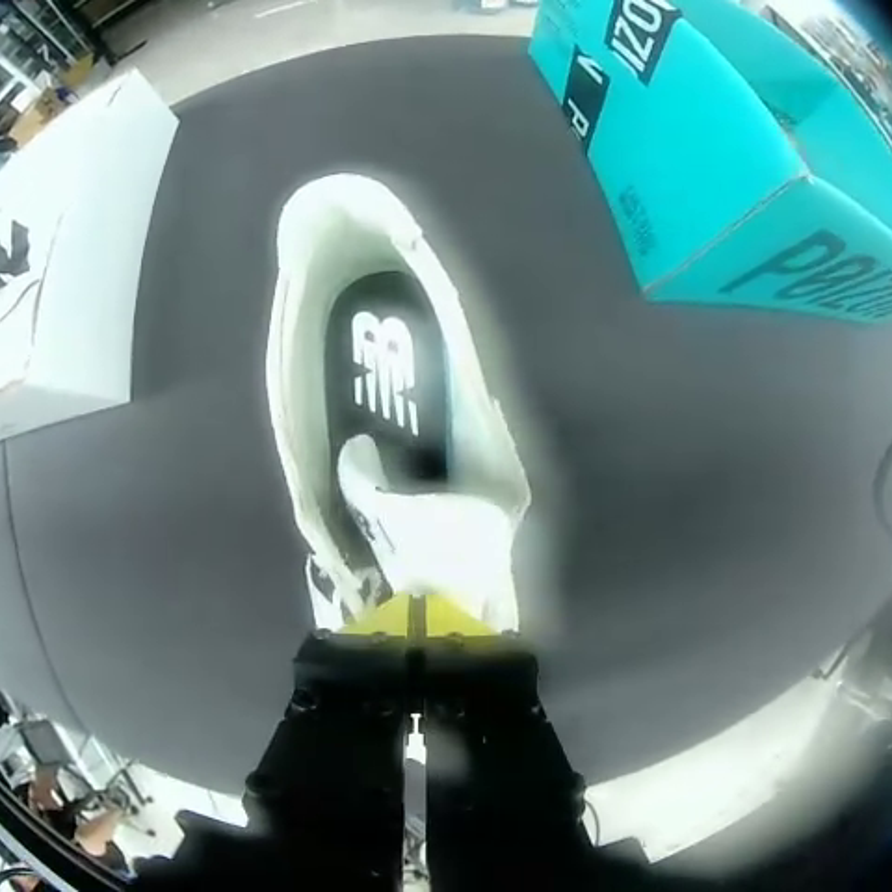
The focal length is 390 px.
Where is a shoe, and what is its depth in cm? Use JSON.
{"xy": [370, 352], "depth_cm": 17.9}
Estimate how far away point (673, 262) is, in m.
0.168
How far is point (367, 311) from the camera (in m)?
0.177
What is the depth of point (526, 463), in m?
0.218
